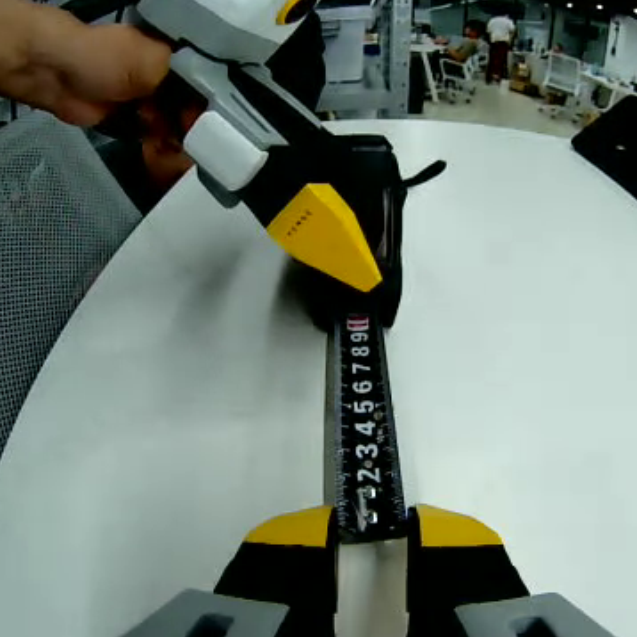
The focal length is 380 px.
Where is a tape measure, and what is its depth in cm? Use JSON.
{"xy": [367, 465], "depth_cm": 12.1}
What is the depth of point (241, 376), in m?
0.18
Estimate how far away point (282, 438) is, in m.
0.15
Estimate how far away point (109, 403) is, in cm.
16.0
